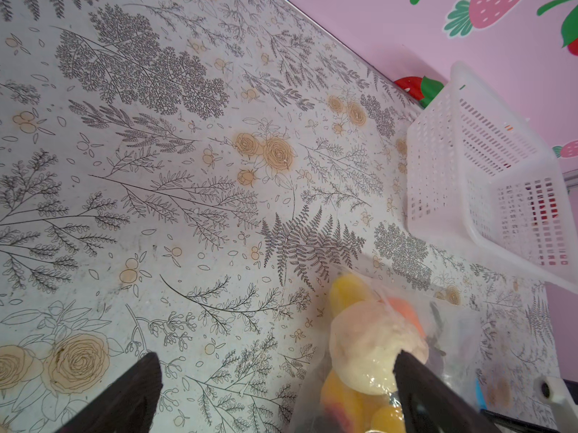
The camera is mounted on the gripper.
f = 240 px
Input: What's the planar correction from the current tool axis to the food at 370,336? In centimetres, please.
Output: right by 7.3 cm and down by 6.8 cm
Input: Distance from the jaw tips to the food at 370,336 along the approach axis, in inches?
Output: about 2.8 in
